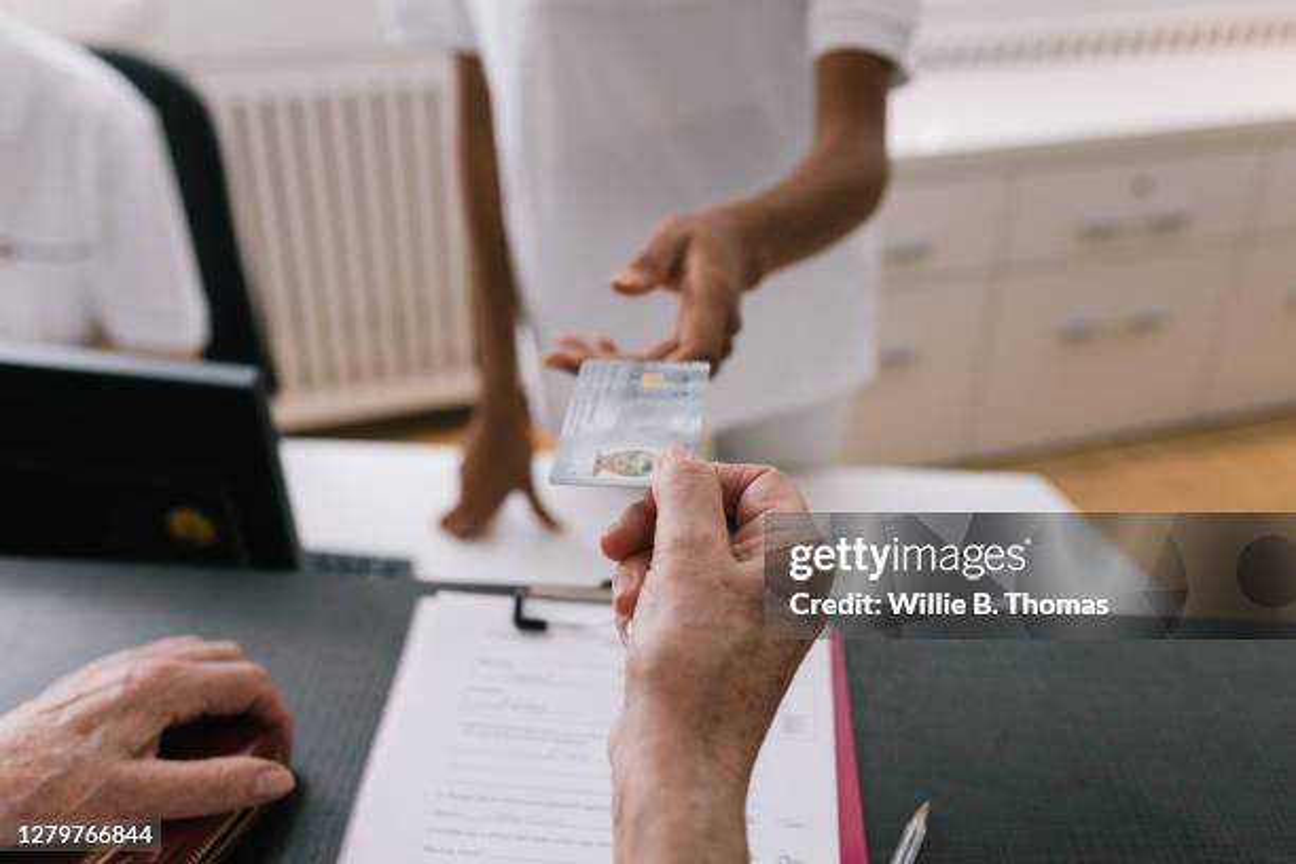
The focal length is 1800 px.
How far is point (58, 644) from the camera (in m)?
1.64
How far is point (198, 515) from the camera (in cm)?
170.3
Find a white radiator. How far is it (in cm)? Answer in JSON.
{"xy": [350, 231], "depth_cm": 311.1}
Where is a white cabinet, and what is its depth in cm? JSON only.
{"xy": [1098, 350], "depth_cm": 316.1}
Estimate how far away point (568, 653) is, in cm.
160.4
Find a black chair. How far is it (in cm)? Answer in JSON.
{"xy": [202, 210], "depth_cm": 241.0}
